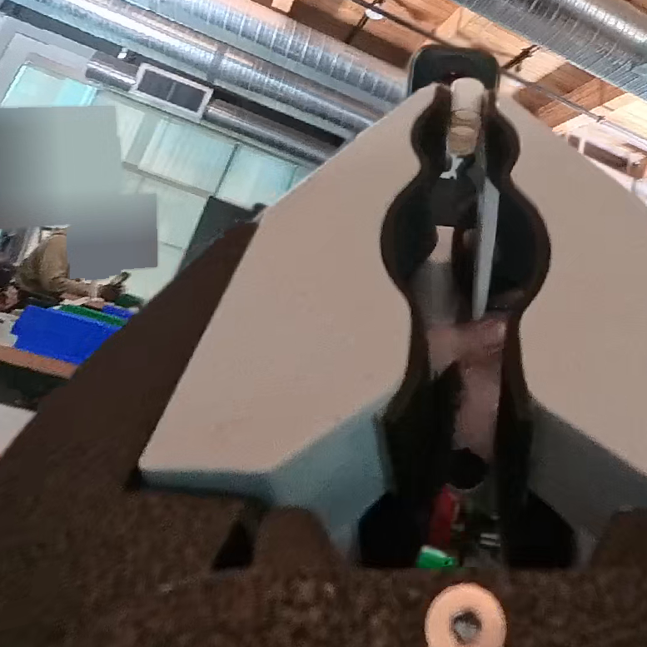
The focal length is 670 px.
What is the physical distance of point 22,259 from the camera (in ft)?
13.167

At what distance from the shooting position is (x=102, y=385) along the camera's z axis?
0.268 feet

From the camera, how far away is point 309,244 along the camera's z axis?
0.094 metres

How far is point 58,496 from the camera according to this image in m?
0.073

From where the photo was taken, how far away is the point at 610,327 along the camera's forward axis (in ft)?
0.251

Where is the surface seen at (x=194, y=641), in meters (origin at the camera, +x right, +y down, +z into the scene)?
(-0.008, 0.022, 0.059)

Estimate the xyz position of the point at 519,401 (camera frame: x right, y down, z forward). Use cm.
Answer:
(2.1, 0.8, 7.3)

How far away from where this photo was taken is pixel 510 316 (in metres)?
0.235

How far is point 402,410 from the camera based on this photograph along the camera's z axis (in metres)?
0.075

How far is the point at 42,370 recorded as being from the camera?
177.5cm

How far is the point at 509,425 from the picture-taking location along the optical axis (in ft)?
0.254

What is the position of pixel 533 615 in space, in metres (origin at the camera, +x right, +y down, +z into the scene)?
(0.017, 0.021, 0.055)
